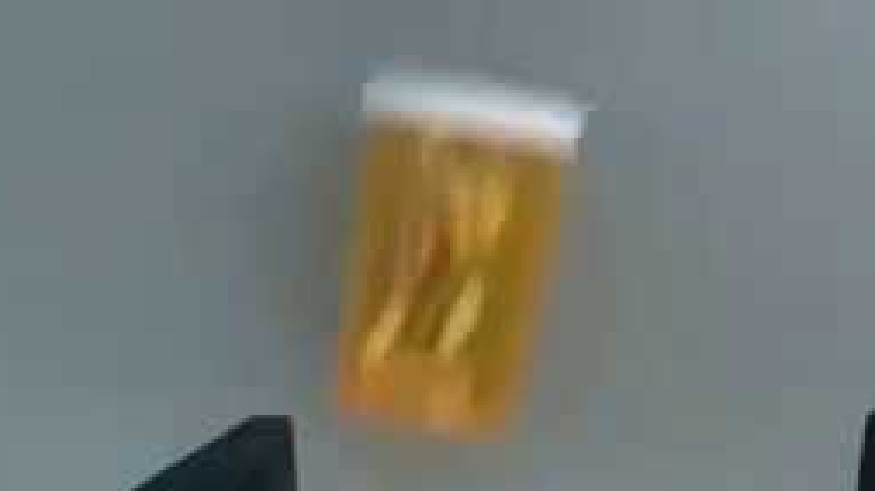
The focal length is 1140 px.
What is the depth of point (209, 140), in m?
0.266
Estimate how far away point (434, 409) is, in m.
0.243
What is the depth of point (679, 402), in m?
0.268
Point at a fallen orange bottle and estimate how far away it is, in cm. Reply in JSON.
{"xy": [447, 288], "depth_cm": 24.0}
